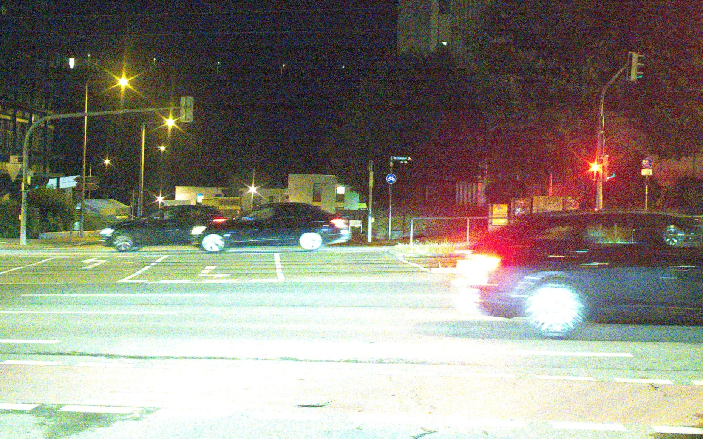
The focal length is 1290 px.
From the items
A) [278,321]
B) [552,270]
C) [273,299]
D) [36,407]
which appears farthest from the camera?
[273,299]

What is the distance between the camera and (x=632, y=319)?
1458 cm

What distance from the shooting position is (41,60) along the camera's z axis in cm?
7605

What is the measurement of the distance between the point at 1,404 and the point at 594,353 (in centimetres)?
654

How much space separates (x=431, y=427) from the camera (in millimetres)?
9029

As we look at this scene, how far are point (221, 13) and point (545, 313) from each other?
49.3 feet

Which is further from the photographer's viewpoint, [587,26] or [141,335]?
[587,26]

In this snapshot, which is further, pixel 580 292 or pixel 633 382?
pixel 580 292

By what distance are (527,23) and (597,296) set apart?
42653mm

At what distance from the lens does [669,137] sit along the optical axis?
5614 cm

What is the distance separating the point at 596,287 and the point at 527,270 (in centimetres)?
80

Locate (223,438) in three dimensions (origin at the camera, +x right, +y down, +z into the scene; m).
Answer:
(-0.84, 1.43, 8.50)

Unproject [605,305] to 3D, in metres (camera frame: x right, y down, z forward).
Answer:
(2.84, 0.96, 14.47)

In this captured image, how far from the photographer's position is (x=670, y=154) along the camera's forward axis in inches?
2281

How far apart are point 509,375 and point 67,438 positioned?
4.82 metres

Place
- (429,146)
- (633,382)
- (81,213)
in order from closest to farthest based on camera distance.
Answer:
(633,382) < (429,146) < (81,213)

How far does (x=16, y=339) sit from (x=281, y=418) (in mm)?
5781

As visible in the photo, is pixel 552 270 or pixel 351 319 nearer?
pixel 552 270

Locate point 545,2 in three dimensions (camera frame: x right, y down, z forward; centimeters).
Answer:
(790, -879, 5277)

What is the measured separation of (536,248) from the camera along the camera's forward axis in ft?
48.2

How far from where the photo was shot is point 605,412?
9.85 m

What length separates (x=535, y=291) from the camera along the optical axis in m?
14.7

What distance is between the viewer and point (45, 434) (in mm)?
8455
